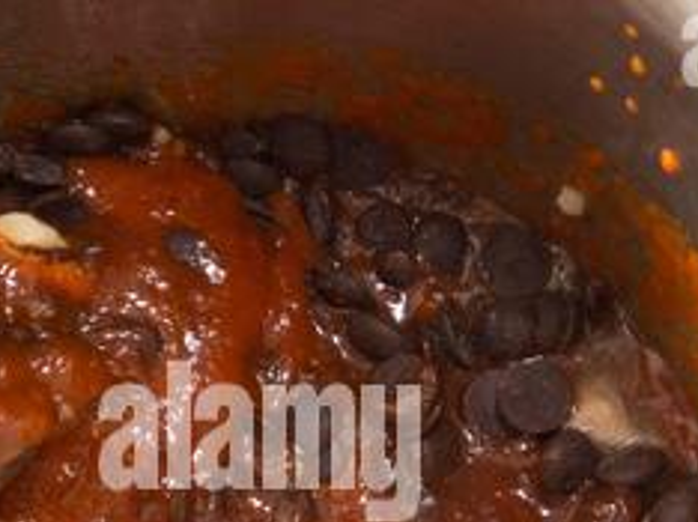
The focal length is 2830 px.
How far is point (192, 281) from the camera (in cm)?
36.4
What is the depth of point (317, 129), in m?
0.375
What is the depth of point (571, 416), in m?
0.364
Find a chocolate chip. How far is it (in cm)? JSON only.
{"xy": [535, 398], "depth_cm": 36.1}
